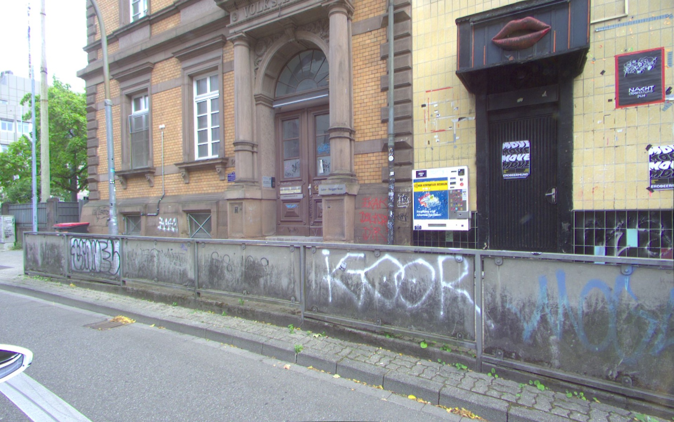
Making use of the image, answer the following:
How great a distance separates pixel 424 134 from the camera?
645cm

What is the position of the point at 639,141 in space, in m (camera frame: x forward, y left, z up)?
(4.93, -4.32, 1.05)

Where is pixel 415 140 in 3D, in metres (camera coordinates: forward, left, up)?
(6.52, -1.47, 1.40)

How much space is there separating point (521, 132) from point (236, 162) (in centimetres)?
639

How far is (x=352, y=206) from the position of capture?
6.83 metres

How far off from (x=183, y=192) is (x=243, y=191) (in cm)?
291

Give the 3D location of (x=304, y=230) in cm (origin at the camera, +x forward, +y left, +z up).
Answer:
(835, 79, -31)

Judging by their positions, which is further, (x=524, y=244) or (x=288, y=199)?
(x=288, y=199)

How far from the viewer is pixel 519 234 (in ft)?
19.2

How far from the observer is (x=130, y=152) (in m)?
11.2

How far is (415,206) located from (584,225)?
2506 millimetres

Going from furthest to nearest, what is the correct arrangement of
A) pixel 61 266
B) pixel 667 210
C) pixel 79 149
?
pixel 79 149 > pixel 61 266 > pixel 667 210

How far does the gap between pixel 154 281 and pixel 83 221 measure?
288 inches

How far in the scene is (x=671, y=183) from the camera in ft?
15.6

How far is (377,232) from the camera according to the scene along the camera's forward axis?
21.8ft

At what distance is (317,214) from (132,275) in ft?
12.9

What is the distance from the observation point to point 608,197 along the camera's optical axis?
5139mm

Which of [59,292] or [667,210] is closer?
[667,210]

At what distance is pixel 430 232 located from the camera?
20.6 ft

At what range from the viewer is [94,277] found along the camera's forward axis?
6847 mm

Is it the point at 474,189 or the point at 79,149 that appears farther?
the point at 79,149

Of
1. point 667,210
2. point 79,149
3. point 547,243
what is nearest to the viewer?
point 667,210

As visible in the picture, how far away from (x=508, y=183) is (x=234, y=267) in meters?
4.69
